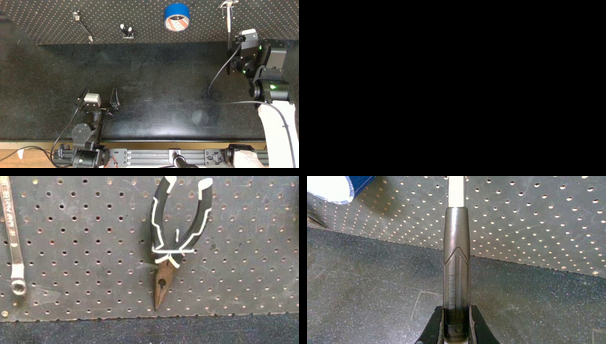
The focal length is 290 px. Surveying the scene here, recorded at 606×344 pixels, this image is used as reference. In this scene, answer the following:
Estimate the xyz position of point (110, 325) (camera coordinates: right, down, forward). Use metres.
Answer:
(-0.049, 0.082, 0.355)

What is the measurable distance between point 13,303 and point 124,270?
0.14m

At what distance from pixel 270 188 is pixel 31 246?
275mm

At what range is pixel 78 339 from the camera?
0.33 meters

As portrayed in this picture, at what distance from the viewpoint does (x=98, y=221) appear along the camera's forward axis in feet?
1.06

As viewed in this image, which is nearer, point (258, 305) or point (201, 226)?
point (201, 226)

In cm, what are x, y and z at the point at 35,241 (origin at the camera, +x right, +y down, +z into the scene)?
(-12.8, -2.2, 31.8)

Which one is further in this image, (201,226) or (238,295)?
(238,295)

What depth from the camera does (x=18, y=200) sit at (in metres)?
0.30

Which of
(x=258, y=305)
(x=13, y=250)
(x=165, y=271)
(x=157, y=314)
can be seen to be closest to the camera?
(x=13, y=250)

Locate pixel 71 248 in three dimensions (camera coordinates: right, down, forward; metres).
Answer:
(-0.089, -0.013, 0.329)

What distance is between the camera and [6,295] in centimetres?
33.2

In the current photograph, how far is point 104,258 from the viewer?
341 millimetres

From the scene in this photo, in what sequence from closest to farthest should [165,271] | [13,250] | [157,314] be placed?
[13,250]
[165,271]
[157,314]

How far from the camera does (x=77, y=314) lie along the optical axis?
0.36m

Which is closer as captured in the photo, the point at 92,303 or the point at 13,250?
the point at 13,250

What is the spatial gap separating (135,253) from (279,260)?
0.598 feet

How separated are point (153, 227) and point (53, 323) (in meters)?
0.17

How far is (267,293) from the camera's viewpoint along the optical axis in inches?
15.80

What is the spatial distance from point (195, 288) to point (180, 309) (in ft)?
0.11

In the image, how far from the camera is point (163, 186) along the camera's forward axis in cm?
30.8

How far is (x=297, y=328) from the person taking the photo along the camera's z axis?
38.8 centimetres

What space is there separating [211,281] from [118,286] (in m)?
0.12
